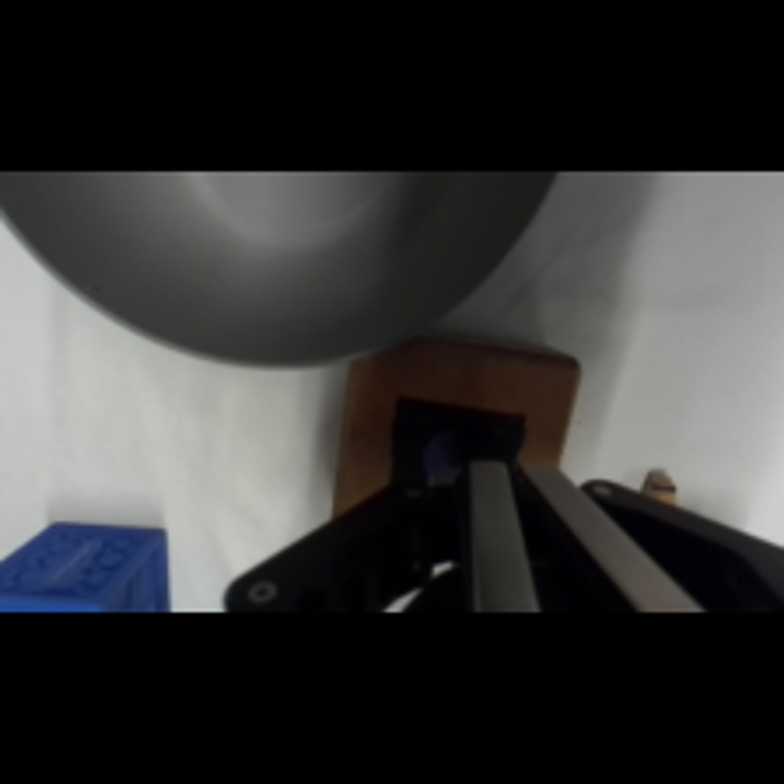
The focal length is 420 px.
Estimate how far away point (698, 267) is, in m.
0.192
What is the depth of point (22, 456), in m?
0.204
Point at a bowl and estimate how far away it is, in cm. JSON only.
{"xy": [281, 264], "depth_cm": 17.9}
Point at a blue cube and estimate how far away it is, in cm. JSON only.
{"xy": [78, 568], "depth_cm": 18.6}
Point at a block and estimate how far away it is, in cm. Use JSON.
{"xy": [460, 404], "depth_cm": 16.6}
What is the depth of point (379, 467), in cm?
17.1
